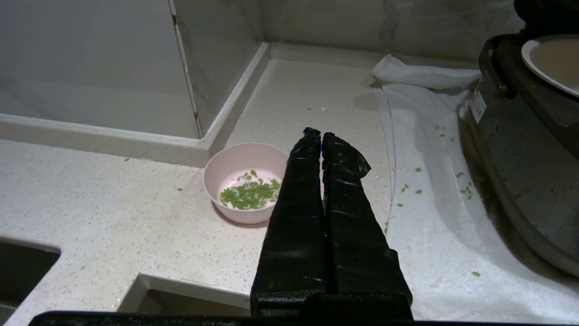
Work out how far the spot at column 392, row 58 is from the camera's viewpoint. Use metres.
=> 0.672 metres
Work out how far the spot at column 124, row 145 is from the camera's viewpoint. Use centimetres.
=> 44.4 centimetres
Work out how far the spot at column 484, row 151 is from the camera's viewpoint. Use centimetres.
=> 40.6 centimetres
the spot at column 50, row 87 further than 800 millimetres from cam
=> no
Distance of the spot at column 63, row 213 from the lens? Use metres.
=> 0.382 metres
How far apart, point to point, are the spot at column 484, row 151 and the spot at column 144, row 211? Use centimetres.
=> 46.9 centimetres
